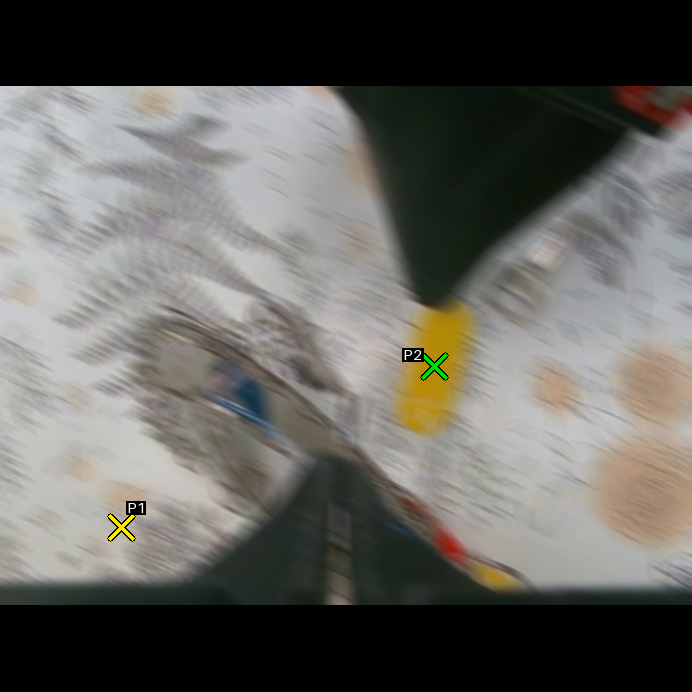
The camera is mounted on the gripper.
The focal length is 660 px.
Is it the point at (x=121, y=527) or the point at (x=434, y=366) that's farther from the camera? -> The point at (x=121, y=527).
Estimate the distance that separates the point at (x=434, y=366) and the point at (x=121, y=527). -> 16.3 cm.
